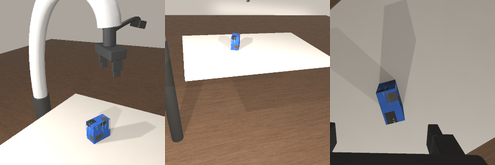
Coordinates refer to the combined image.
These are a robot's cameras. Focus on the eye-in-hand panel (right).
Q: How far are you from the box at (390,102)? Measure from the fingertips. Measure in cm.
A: 18.2
